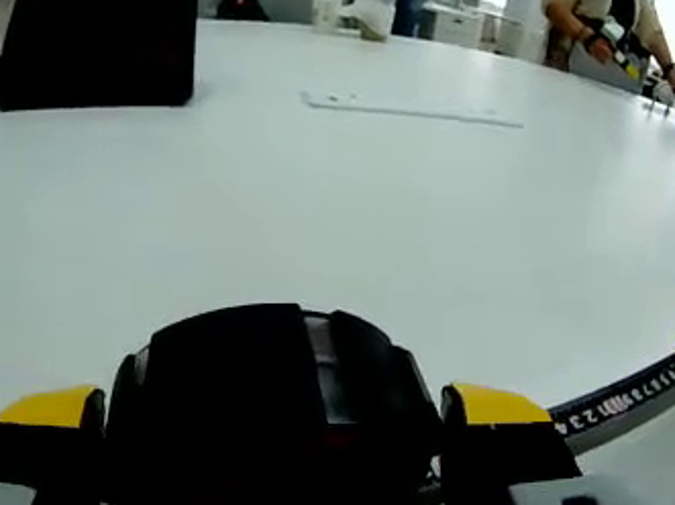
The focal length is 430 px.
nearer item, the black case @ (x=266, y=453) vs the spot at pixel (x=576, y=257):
the black case @ (x=266, y=453)
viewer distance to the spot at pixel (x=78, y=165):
0.283 meters
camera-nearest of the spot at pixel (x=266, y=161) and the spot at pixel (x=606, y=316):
the spot at pixel (x=606, y=316)
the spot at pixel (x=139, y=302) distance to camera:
0.196 meters
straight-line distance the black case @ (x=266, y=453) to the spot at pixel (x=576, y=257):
0.305 meters
